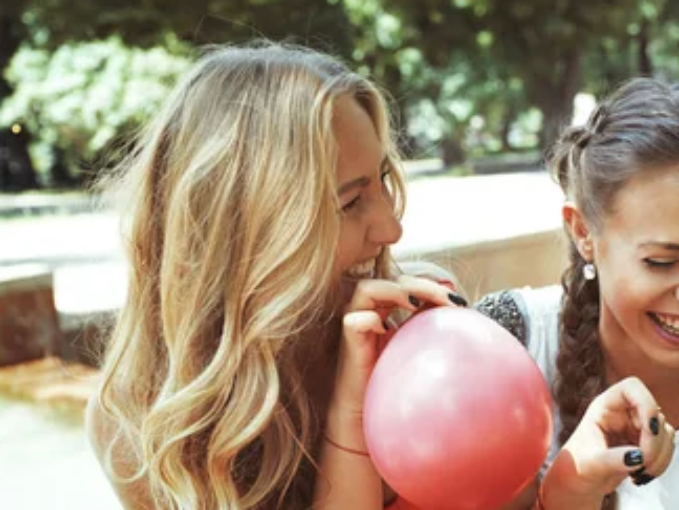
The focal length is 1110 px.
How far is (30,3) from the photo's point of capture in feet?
92.3

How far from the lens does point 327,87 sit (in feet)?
6.31

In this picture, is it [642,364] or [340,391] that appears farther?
[642,364]

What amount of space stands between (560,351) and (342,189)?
66cm

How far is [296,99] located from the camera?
1899 millimetres

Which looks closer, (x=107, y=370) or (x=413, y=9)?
(x=107, y=370)

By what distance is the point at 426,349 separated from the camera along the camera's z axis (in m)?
1.67

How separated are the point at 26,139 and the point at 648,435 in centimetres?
2978

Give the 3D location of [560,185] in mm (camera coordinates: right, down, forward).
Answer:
(491, -154, 2458)

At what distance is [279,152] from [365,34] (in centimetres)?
2672

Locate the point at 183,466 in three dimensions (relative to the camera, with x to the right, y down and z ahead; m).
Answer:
(-0.26, 0.36, 1.88)

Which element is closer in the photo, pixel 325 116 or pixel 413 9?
pixel 325 116

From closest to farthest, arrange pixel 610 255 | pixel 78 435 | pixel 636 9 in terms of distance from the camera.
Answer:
pixel 610 255 → pixel 78 435 → pixel 636 9

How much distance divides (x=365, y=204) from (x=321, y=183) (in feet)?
0.45

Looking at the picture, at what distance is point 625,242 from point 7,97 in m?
29.0

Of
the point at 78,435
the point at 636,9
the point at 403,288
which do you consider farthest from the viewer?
the point at 636,9

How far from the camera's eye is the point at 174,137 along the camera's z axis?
1999 millimetres

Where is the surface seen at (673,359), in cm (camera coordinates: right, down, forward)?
(64, 20, 208)

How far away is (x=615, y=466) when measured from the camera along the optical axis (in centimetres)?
174

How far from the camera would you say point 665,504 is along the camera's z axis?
7.08 ft

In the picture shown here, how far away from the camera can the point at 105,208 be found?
7.95ft

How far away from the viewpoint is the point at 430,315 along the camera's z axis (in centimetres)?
173

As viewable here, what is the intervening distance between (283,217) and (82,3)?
25.2 meters
